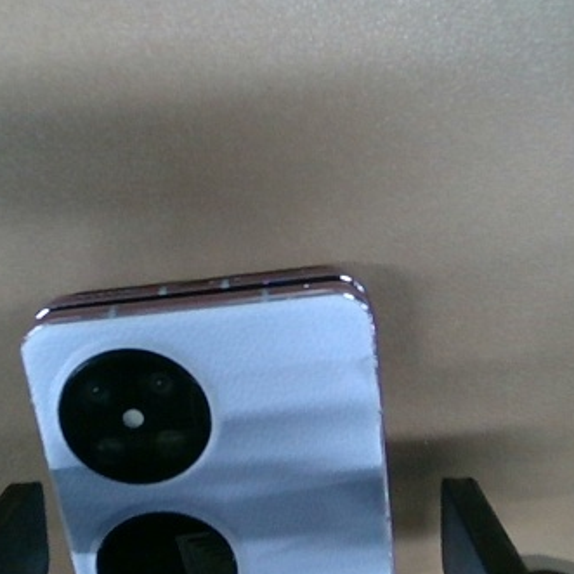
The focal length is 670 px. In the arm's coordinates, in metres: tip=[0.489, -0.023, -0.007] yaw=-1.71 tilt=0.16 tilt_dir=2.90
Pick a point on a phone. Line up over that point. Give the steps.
Phone: at (215, 463)
Going straight down, the gripper lands at: (244, 493)
Error right in the picture ≈ -0.005 m
Error up in the picture ≈ 0.020 m
Picture right, in the arm's axes = (cos(yaw), sin(yaw)) = (cos(-1.71), sin(-1.71)) = (-0.139, -0.990)
Picture up, in the arm's axes = (-sin(yaw), cos(yaw)) = (0.990, -0.139)
Move = error right * picture right + error up * picture up = -0.005 * (-0.139, -0.990) + 0.020 * (0.990, -0.139) = (0.020, 0.002) m
New position = tip + move = (0.489, -0.023) + (0.020, 0.002) = (0.509, -0.021) m
Distance to move = sqrt(0.020^2 + 0.002^2) = 0.02010 m
Lined up already (within 0.02 m)? 0.02010 >= 0.02, so no
